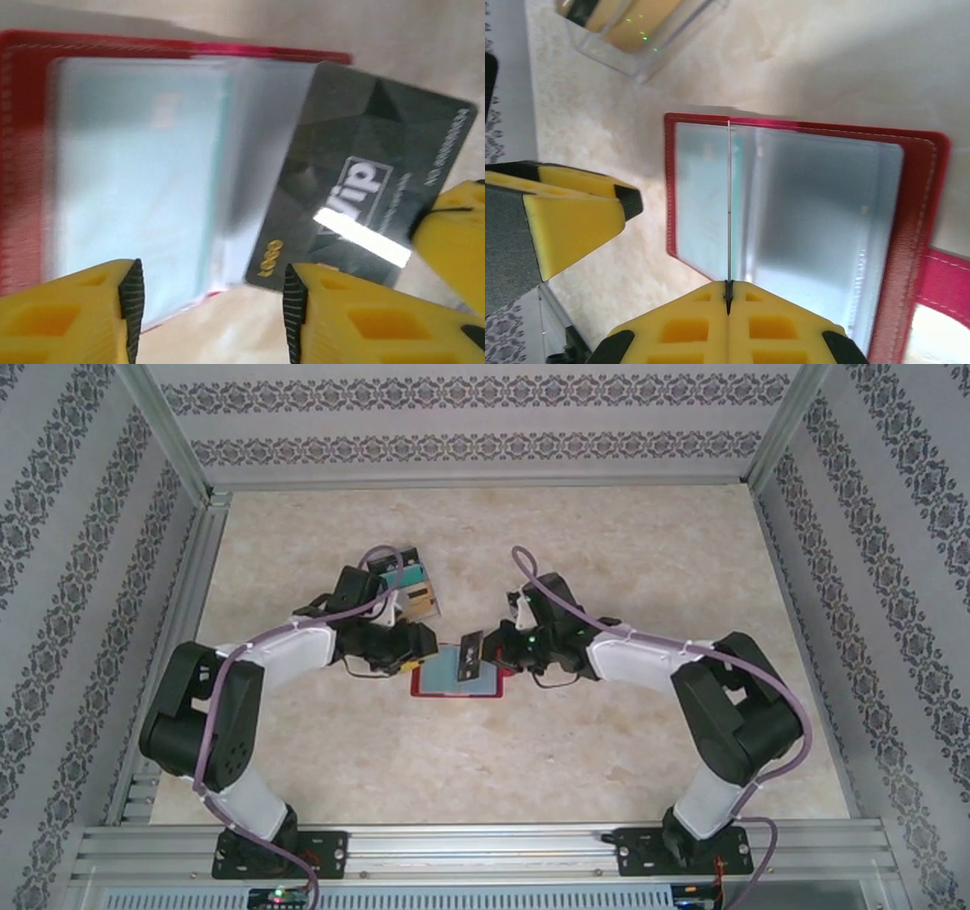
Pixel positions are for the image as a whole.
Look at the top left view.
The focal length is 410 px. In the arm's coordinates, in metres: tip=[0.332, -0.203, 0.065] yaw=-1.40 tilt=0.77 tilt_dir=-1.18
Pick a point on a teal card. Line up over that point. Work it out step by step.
Teal card: at (143, 179)
Spot straight below the gripper: (118, 214)
Gap right in the picture ≈ 0.009 m
Gap up in the picture ≈ 0.009 m
Picture right, in the arm's axes = (cos(yaw), sin(yaw)) = (cos(-1.40), sin(-1.40)) = (0.170, -0.985)
Picture up, in the arm's axes = (-sin(yaw), cos(yaw)) = (0.985, 0.170)
Move = gap right · picture right + gap up · picture up = 0.009 · (0.170, -0.985) + 0.009 · (0.985, 0.170) = (0.010, -0.007) m
Target = tip + move = (0.332, -0.203) + (0.010, -0.007) = (0.342, -0.210) m
Length of the move = √(0.010² + (-0.007)²) = 0.012 m
Lined up before the move (within 0.02 m)? 0.012 < 0.02, so yes
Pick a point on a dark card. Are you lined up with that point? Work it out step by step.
Dark card: at (360, 179)
Spot straight below the gripper: (118, 214)
Gap right in the picture ≈ 0.069 m
Gap up in the picture ≈ 0.003 m
Picture right, in the arm's axes = (cos(yaw), sin(yaw)) = (cos(-1.40), sin(-1.40)) = (0.170, -0.985)
Picture up, in the arm's axes = (-sin(yaw), cos(yaw)) = (0.985, 0.170)
Move = gap right · picture right + gap up · picture up = 0.069 · (0.170, -0.985) + 0.003 · (0.985, 0.170) = (0.015, -0.067) m
Target = tip + move = (0.332, -0.203) + (0.015, -0.067) = (0.347, -0.270) m
Length of the move = √(0.015² + (-0.067)²) = 0.069 m
Lined up (within 0.02 m)? 0.069 ≥ 0.02, so no
